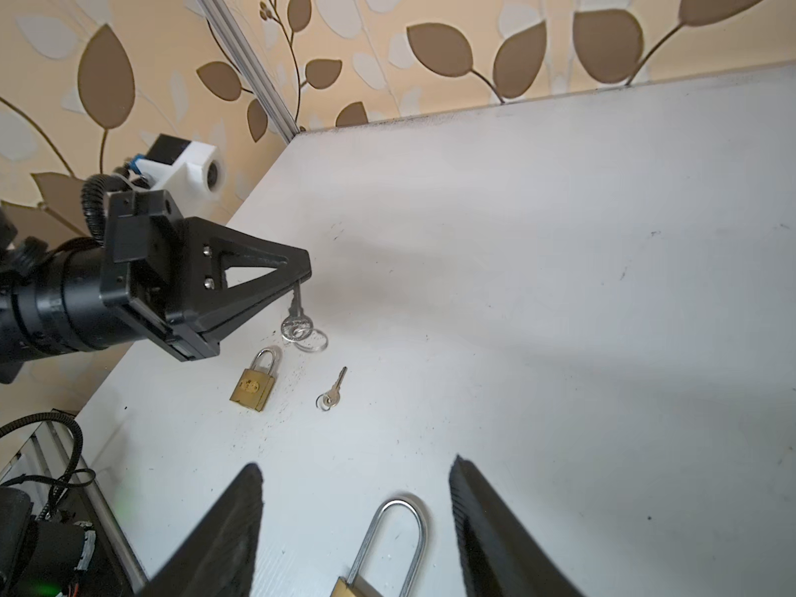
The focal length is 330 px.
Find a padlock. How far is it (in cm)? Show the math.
Position in the image: (254, 384)
Edge pixels: (245, 406), (271, 347)
Size in pixels = √((271 - 245)² + (406 - 347)²) = 64 px
Real size ≈ 7.6 cm
Distance from the camera = focal length · real size / size in pixels = 330 · 7.6 / 64 = 39.2 cm
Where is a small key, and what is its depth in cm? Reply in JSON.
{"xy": [327, 399], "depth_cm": 36.1}
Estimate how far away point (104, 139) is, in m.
0.58
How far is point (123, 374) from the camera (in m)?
0.56
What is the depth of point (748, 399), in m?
0.22
